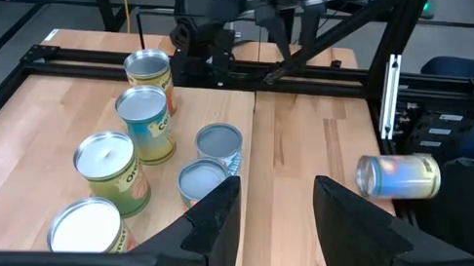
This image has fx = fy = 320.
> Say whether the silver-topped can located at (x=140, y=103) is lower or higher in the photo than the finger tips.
Higher
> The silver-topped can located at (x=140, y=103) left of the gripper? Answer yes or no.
Yes
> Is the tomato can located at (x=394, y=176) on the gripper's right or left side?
right
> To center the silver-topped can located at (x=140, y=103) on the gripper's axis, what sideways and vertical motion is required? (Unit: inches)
left: 6.0, then down: 2.0
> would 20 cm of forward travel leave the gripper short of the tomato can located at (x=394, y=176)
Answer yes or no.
Yes
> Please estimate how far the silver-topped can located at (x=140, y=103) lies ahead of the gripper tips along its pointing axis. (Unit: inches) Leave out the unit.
12.3
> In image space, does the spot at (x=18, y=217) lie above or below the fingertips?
Below
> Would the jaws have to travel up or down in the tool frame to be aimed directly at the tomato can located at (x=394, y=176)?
down
